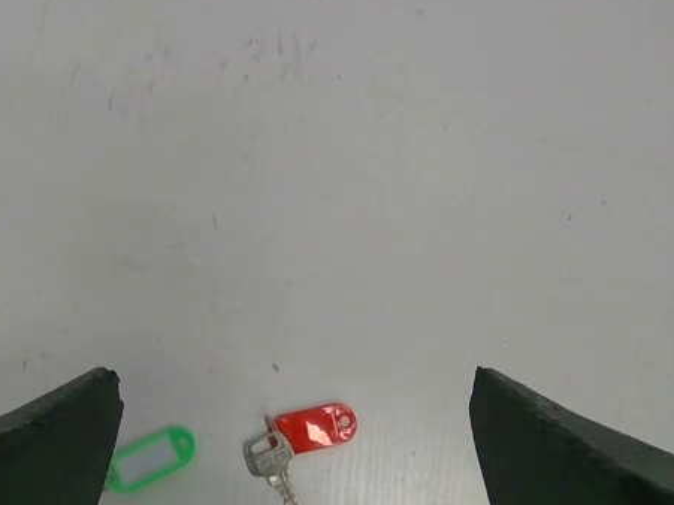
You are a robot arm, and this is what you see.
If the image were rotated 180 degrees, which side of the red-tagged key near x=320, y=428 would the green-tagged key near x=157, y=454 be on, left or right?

right

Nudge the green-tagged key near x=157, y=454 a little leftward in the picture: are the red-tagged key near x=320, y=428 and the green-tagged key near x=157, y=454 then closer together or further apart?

further apart

